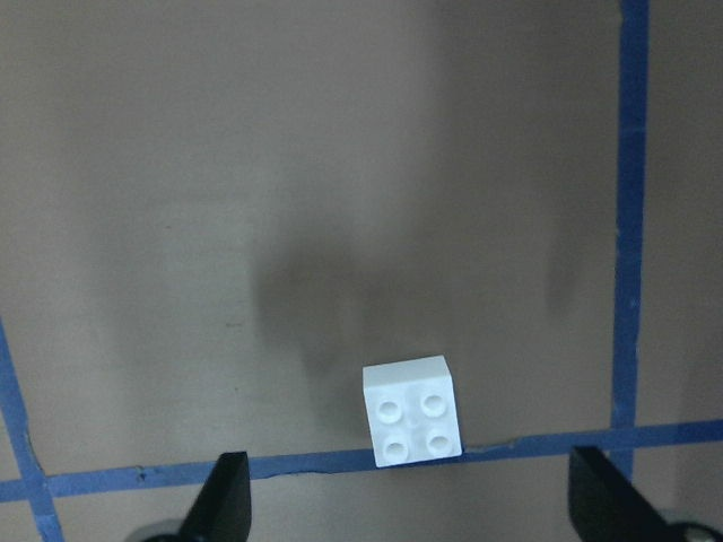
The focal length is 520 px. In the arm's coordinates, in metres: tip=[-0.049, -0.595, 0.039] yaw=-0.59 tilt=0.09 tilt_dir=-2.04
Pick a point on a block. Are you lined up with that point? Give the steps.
Block: pixel (408, 394)
Spot straight below the gripper: (399, 418)
Offset right in the picture ~ 0.004 m
Offset up in the picture ~ 0.009 m
Picture right, in the arm's axes = (cos(yaw), sin(yaw)) = (cos(-0.59), sin(-0.59)) = (0.831, -0.556)
Picture up, in the arm's axes = (-sin(yaw), cos(yaw)) = (0.556, 0.831)
Move = offset right * picture right + offset up * picture up = 0.004 * (0.831, -0.556) + 0.009 * (0.556, 0.831) = (0.008, 0.005) m
Target = tip + move = (-0.049, -0.595) + (0.008, 0.005) = (-0.041, -0.590) m
Distance to move = sqrt(0.008**2 + 0.005**2) = 0.009 m
Lined up (within 0.02 m)? 0.009 < 0.02, so yes
